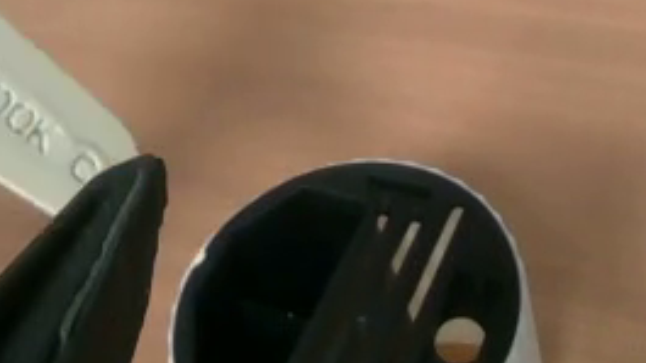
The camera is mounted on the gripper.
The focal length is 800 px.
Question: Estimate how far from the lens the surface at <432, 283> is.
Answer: Approx. 31.9 centimeters.

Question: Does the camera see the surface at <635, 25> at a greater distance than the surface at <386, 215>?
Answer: Yes.

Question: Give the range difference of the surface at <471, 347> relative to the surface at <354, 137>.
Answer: Approx. -37.1 centimeters.

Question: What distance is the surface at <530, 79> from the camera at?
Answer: Approx. 65.9 centimeters.

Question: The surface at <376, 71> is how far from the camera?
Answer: Approx. 71.7 centimeters.

